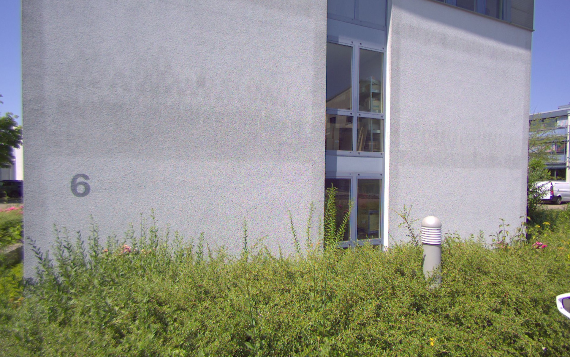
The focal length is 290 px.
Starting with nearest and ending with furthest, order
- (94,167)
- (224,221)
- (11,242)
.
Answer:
(94,167) < (224,221) < (11,242)

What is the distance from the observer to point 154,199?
5636mm

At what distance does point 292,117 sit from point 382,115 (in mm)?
2675

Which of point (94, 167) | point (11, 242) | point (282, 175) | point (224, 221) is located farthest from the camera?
point (11, 242)

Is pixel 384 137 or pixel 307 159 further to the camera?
pixel 384 137

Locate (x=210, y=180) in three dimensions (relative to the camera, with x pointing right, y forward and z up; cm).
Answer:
(-158, 602, 0)

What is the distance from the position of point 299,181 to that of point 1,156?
25.7 meters

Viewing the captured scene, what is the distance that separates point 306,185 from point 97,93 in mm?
4471

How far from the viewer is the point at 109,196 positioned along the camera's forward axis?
5.36 meters

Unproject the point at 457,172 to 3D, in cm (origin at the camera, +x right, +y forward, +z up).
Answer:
(501, 862, 23)

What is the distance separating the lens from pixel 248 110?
6252mm

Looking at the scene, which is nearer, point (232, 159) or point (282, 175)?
point (232, 159)

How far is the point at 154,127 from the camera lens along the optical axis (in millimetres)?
5597

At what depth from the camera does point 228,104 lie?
6118 millimetres

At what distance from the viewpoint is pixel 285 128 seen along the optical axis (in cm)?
659

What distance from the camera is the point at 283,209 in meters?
6.66

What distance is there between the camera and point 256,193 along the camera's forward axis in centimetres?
638

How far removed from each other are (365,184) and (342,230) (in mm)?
1773

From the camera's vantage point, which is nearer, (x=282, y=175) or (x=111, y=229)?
(x=111, y=229)

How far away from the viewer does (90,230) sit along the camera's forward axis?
17.2 ft

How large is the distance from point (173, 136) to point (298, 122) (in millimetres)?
2704

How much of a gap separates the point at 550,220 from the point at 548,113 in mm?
35411

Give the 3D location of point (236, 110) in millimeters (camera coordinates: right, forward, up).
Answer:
(-1073, 6132, 1404)
